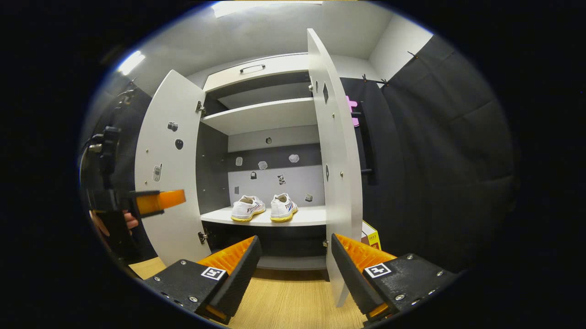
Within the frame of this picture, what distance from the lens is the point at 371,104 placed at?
0.889m

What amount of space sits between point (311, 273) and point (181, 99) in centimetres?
97.0

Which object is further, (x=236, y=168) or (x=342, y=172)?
(x=236, y=168)

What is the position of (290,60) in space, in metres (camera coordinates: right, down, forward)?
(-0.015, -0.524, 0.462)

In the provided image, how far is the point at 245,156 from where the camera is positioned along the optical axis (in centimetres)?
77.2

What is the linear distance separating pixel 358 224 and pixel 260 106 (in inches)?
20.31

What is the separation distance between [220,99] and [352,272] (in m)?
0.839

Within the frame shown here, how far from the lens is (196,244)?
1.311ft

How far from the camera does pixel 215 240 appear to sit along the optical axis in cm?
53.3

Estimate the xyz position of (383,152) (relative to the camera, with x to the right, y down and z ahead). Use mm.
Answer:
(588, -114, 830)

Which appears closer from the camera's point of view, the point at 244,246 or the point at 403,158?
the point at 244,246

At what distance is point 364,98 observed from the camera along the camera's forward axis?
0.904 metres

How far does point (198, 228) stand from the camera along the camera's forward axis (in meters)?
0.444

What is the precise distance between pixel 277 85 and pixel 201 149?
18.50 inches

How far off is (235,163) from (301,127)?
429 mm

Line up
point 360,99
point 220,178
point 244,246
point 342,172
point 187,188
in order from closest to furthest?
point 244,246
point 342,172
point 187,188
point 220,178
point 360,99

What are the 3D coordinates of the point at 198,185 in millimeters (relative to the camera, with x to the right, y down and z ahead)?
(-392, 83, 507)

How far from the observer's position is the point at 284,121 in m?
0.672

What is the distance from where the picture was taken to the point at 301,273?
49.0 cm

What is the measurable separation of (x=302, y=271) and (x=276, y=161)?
64.1cm

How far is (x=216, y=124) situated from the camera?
581 mm

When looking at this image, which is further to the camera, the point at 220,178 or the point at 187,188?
the point at 220,178

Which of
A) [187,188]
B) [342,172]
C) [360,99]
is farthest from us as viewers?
[360,99]
